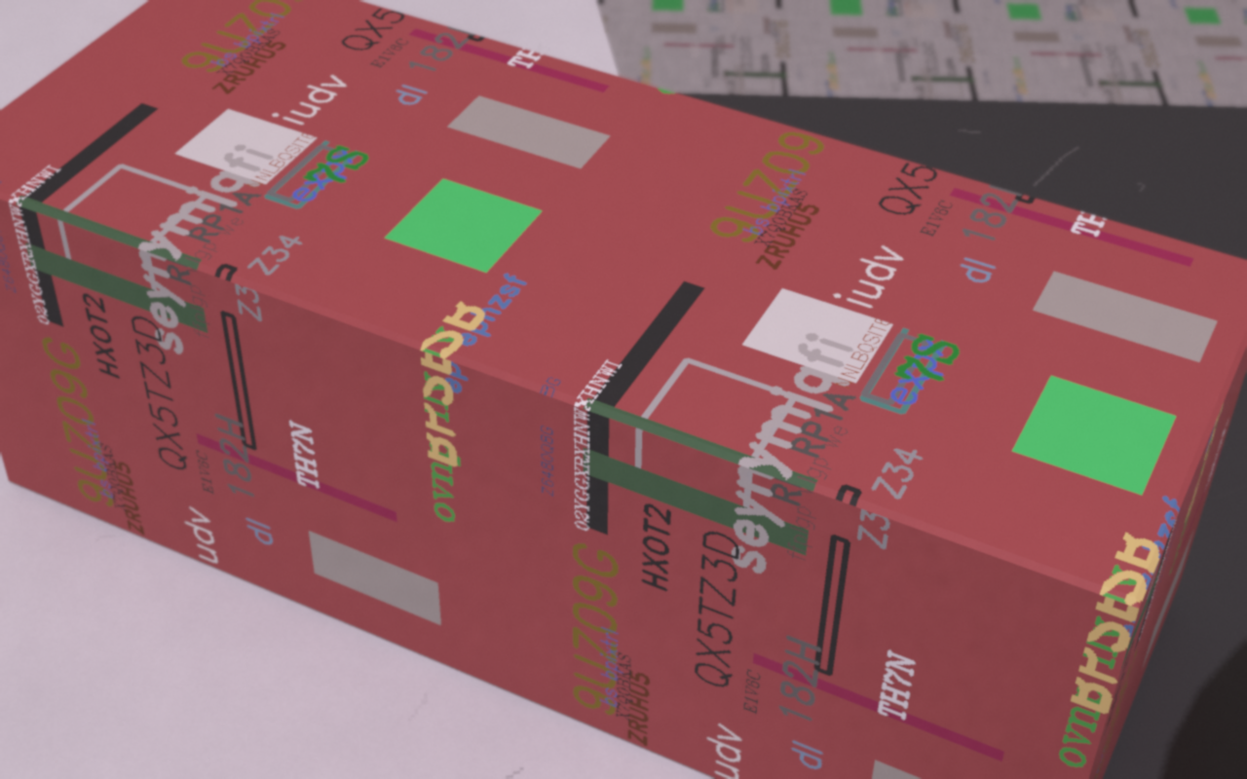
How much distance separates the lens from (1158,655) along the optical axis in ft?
1.04

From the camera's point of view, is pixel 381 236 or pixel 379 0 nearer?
pixel 381 236

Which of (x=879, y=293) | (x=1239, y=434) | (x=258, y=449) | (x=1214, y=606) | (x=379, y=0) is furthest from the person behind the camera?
(x=379, y=0)

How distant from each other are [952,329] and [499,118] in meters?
0.08

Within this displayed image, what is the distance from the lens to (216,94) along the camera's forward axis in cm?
30.8

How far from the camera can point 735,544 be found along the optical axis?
258mm

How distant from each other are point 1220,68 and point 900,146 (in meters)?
1.74

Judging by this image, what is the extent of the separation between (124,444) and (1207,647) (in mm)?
183

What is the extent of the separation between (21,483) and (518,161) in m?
0.11

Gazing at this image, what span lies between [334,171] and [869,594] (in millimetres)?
106

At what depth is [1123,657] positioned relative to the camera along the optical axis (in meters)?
0.24

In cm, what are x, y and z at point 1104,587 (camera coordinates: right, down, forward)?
(5.8, 2.4, 23.2)

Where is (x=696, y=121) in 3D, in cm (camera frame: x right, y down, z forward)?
(1.2, -4.3, 30.4)

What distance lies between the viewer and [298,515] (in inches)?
11.89

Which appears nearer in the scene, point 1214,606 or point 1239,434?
point 1214,606

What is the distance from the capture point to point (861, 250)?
28.0cm

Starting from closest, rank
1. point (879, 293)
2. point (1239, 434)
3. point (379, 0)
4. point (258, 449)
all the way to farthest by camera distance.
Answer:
point (879, 293) → point (258, 449) → point (1239, 434) → point (379, 0)

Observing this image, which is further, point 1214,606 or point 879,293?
point 1214,606

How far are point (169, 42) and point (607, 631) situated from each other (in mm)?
125

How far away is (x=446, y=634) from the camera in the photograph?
303mm

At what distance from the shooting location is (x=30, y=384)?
12.41 inches

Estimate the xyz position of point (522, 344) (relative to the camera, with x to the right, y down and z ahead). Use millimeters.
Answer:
(-14, -6, 263)

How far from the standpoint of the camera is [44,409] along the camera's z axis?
0.32 metres
